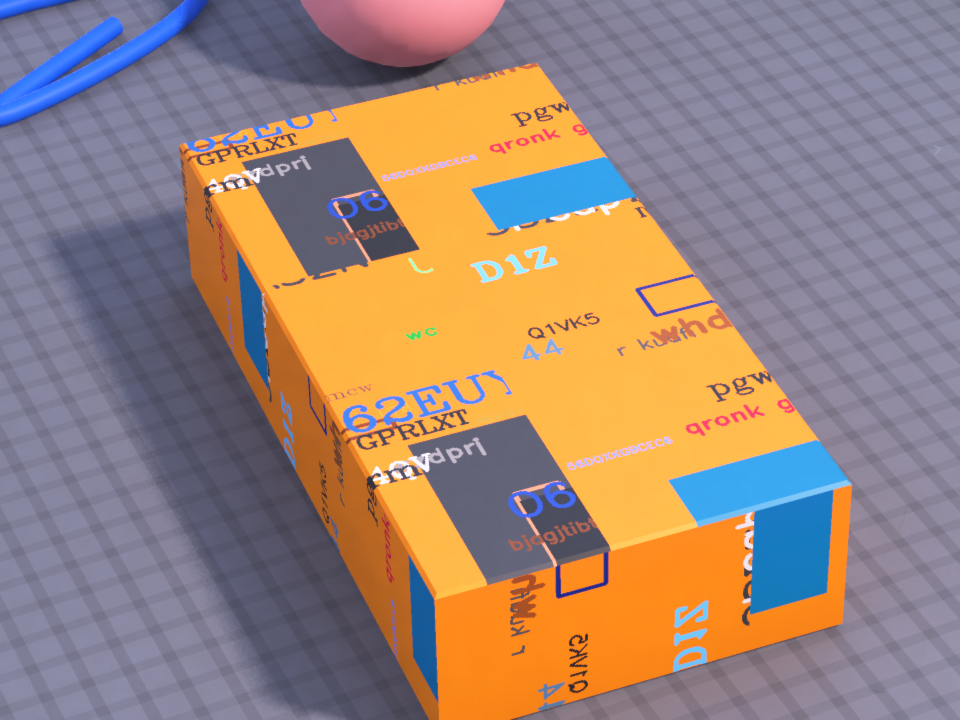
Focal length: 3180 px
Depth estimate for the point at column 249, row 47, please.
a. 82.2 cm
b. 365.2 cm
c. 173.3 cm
a
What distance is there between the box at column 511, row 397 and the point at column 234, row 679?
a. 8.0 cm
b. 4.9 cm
a
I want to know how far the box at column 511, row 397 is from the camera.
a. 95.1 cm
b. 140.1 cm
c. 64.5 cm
c
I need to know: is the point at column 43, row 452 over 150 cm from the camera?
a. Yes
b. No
b
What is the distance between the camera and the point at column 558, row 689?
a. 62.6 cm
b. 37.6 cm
a
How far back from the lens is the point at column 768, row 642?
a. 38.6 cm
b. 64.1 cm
b
